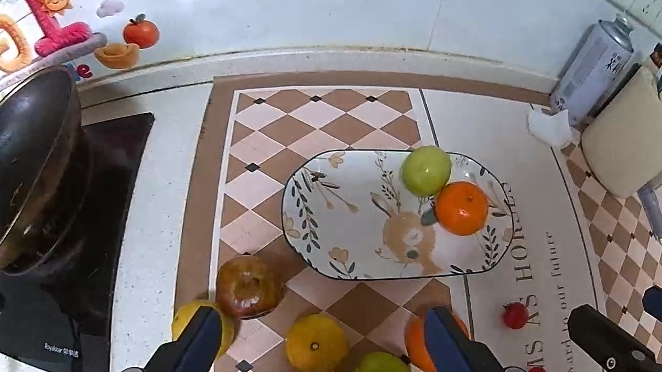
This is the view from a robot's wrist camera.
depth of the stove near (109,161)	41.0 centimeters
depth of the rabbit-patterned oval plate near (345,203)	37.9 centimeters
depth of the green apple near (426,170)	34.0 centimeters
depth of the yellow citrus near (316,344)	26.9 centimeters
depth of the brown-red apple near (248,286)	28.9 centimeters
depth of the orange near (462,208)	32.6 centimeters
